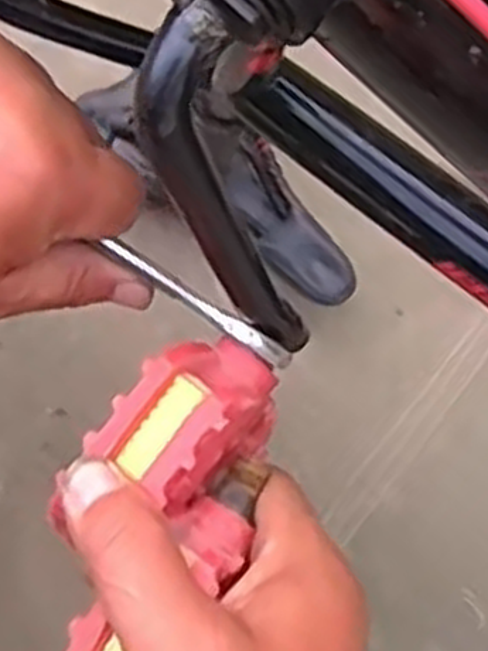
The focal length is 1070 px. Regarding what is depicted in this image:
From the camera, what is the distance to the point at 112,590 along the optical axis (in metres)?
0.288

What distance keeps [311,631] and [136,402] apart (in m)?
0.078

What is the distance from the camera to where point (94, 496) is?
30.7 cm

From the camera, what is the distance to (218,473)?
34.8cm

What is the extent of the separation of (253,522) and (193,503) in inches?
0.77

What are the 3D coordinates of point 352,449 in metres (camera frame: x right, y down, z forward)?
(0.073, 0.081, 0.749)

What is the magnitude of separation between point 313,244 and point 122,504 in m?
0.427

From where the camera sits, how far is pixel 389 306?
0.755 m

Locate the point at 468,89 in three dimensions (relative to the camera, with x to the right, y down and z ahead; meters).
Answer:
(0.086, -0.090, 0.400)

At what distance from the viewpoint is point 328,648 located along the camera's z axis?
0.993ft

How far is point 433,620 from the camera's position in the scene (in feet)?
2.420

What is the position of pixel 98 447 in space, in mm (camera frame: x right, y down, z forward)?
(-42, 34, 318)

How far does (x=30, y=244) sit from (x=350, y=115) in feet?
0.581

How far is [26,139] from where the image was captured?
299 mm

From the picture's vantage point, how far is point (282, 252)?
0.715 meters

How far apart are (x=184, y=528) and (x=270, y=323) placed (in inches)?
2.60

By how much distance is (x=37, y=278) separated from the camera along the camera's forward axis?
0.333 m
